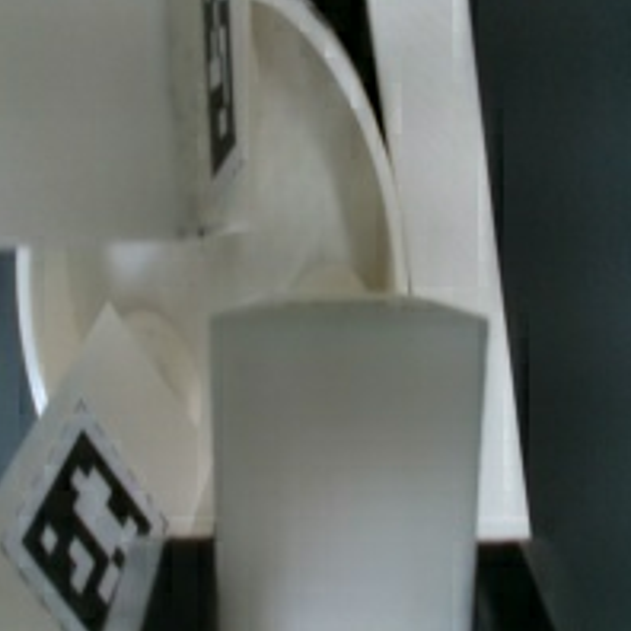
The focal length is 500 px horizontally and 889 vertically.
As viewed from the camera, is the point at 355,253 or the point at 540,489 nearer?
the point at 355,253

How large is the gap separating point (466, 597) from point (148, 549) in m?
0.050

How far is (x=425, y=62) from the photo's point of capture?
0.366 ft

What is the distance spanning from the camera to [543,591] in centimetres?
7.8

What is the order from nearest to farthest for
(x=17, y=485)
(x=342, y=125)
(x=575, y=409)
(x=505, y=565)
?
(x=505, y=565) < (x=17, y=485) < (x=342, y=125) < (x=575, y=409)

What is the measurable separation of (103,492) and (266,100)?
0.070m

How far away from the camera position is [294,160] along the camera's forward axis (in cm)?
14.1

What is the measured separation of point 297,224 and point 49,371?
7.4cm

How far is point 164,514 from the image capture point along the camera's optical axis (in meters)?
0.126

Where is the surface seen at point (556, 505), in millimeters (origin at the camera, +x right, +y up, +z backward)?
(79, -35, -168)

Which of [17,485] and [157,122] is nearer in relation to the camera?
[157,122]

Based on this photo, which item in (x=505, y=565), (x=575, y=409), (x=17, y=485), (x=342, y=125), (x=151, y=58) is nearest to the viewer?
(x=151, y=58)

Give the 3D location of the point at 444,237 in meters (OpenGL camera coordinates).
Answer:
(0.030, 0.010, -0.119)

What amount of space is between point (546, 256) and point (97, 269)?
13.3 centimetres

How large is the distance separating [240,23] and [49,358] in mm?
82

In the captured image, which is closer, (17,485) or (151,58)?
(151,58)

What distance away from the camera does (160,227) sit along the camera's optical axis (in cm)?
6.4

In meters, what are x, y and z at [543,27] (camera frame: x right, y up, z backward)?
(0.062, 0.044, -0.138)

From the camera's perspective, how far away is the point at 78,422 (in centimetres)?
12.2

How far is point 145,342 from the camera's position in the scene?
0.151m

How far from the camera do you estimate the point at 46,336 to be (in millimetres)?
140

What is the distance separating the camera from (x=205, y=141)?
0.245 feet

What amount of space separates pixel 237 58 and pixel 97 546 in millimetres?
69
